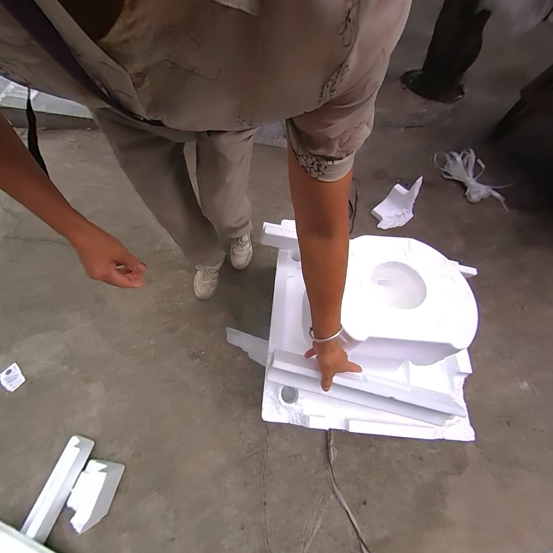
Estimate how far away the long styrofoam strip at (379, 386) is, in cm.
50.7
